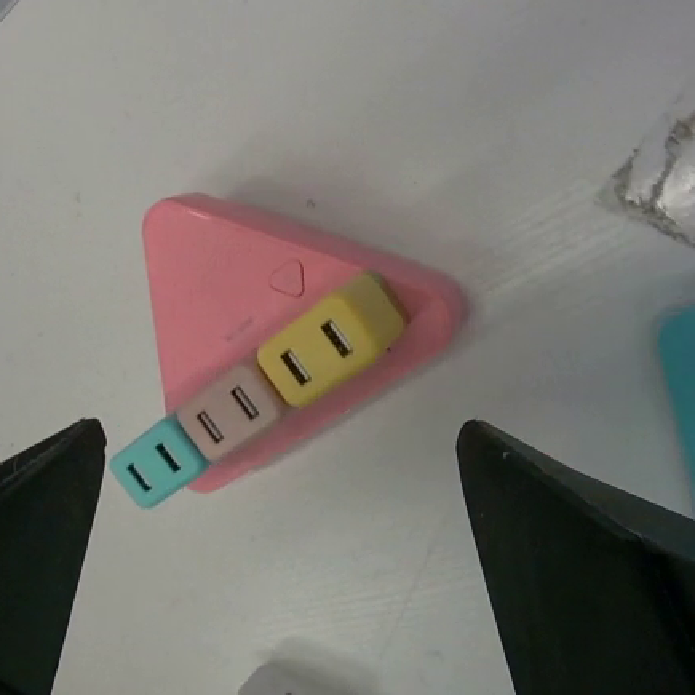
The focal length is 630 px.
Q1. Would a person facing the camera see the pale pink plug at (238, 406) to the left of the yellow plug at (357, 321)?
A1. no

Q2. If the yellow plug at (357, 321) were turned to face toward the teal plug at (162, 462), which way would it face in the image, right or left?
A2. left

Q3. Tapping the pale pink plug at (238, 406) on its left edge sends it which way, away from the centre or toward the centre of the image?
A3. toward the centre

